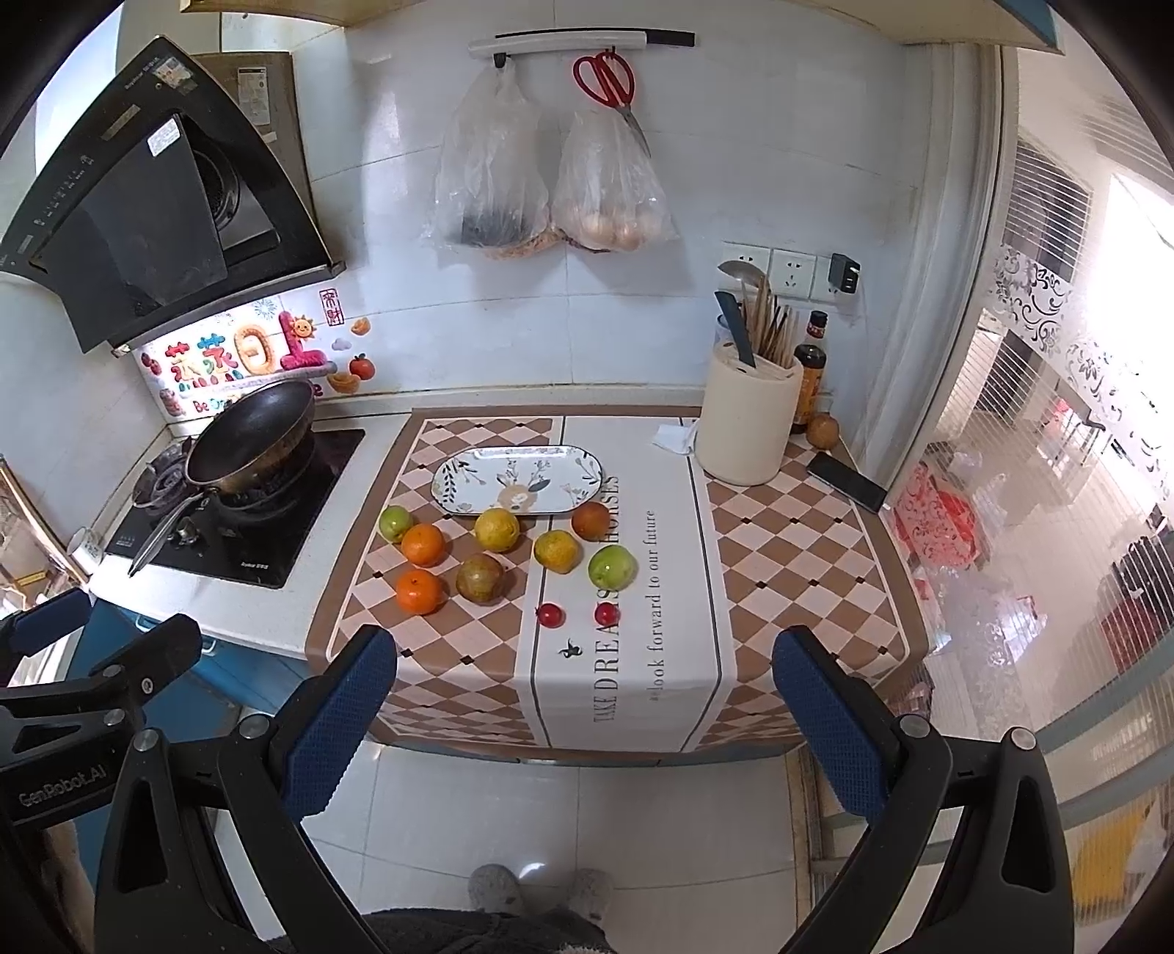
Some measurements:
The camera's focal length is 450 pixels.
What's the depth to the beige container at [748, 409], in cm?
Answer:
It's roughly 63.3 cm from the lens.
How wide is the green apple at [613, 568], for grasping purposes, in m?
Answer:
The green apple at [613, 568]: about 0.063 m.
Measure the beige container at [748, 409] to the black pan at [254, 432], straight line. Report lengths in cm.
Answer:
They're about 94.6 cm apart.
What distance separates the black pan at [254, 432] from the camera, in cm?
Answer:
Close to 76.4 cm.
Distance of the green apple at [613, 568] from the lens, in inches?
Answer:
Roughly 22.6 in from the viewpoint.
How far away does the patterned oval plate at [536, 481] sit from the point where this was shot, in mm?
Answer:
Its depth is about 740 mm.
